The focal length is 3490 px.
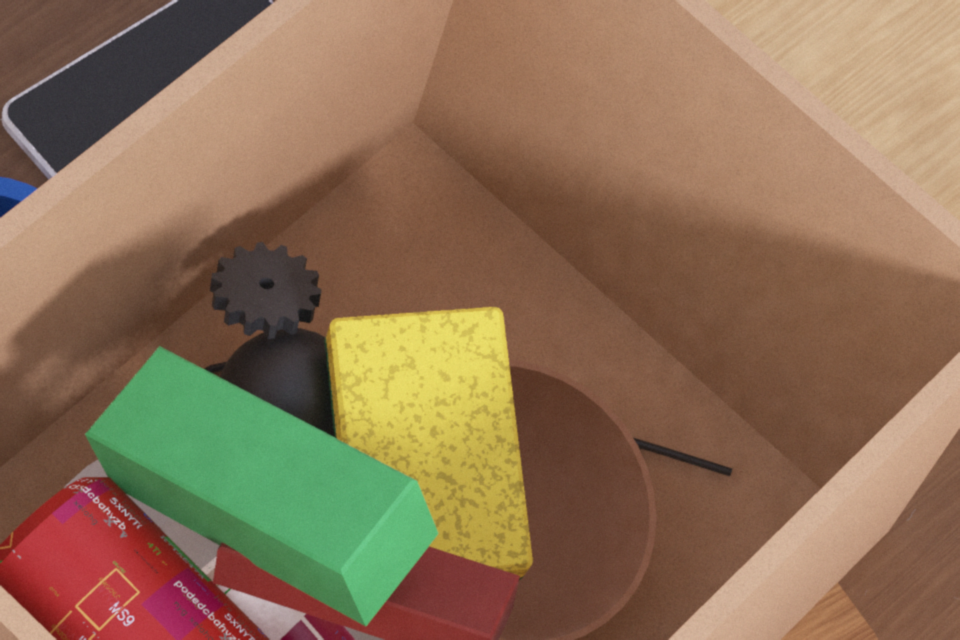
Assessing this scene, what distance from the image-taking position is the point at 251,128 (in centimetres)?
144.4

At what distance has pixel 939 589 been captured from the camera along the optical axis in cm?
156.7

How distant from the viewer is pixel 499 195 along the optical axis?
5.297ft

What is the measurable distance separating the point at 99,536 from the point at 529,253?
0.358 meters

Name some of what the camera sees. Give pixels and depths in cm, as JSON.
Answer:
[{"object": "sponge", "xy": [438, 421], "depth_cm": 143.7}]

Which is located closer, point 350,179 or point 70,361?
point 70,361

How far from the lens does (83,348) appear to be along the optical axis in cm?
147.8

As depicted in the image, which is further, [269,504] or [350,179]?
[350,179]

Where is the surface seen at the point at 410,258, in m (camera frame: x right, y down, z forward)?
(-0.032, -0.028, 1.594)

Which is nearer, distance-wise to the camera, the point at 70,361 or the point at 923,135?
the point at 70,361

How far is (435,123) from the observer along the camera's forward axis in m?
1.615

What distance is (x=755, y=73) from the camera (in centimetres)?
141.5

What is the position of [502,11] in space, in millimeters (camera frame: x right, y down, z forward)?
(10, -134, 1517)

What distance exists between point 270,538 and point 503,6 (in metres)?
0.326

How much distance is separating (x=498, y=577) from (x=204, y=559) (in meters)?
0.203

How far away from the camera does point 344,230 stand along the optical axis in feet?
5.230

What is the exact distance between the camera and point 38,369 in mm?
1450

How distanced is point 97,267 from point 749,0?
1316 millimetres
